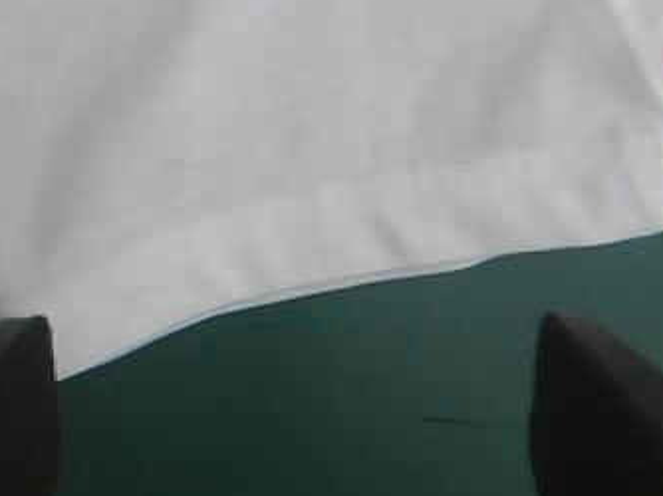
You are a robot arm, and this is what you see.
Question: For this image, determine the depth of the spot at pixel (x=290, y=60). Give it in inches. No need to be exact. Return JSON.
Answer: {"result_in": 9}

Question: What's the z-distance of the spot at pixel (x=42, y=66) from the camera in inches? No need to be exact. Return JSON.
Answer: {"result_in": 9}

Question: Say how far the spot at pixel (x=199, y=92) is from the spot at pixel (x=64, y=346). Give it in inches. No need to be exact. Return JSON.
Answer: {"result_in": 3}

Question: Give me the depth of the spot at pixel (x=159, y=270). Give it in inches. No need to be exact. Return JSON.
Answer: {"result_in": 9}

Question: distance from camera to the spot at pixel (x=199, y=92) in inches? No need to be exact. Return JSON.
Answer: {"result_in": 9}

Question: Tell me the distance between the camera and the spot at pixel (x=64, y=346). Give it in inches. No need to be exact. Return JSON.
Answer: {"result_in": 9}

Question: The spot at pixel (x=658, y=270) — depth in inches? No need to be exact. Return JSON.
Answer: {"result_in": 10}

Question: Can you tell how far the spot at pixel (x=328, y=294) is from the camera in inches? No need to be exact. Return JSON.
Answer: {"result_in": 10}

